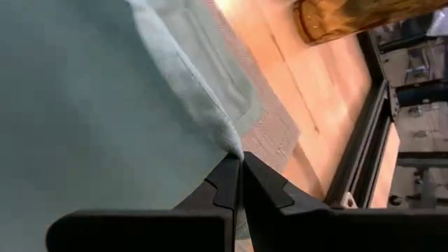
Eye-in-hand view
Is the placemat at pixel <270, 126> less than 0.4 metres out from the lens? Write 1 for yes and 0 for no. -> 1
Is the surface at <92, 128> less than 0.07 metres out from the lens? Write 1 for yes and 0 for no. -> 0
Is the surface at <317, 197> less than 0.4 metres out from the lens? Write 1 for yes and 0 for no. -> 1
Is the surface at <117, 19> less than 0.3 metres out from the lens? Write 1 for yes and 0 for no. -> 1
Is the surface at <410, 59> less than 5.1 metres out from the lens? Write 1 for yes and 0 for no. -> 1
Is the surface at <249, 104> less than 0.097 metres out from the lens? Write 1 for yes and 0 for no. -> 0
